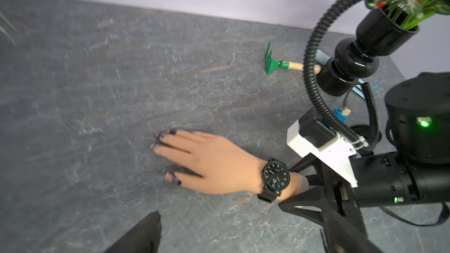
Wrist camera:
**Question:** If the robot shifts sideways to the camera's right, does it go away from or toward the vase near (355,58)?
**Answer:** toward

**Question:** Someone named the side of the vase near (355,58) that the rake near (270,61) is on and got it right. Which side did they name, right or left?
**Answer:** left

